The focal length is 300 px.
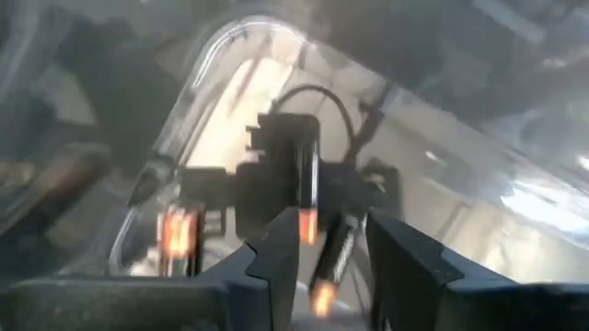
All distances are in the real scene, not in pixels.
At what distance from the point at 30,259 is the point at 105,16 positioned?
117 millimetres

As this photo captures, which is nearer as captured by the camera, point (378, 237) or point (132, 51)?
point (378, 237)

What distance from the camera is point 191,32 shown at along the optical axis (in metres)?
0.132

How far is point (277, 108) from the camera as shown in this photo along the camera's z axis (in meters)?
0.138

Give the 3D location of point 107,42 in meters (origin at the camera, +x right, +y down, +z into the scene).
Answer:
(-0.084, -0.056, 0.130)

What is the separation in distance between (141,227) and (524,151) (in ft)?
0.622

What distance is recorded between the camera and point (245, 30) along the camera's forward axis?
0.133 meters

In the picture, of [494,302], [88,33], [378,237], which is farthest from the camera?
[88,33]

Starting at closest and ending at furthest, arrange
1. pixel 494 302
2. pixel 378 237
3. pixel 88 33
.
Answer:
pixel 494 302 < pixel 378 237 < pixel 88 33

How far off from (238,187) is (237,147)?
1.9cm

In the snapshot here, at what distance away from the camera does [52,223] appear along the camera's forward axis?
0.137 meters

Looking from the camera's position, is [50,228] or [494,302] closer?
[494,302]

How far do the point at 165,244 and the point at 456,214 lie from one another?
0.140 meters

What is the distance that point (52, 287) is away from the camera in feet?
0.117

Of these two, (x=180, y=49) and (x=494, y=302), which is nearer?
(x=494, y=302)

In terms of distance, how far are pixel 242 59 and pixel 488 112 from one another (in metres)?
0.120

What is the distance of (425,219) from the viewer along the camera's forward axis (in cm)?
14.6

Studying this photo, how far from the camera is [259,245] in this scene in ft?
0.240

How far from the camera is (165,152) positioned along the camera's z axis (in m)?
0.137

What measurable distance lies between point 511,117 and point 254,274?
149 millimetres

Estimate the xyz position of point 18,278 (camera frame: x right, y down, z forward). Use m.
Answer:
(-0.130, 0.051, 0.138)

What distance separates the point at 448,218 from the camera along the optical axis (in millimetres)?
147

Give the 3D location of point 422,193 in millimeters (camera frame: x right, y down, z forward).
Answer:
(61, 12, 145)
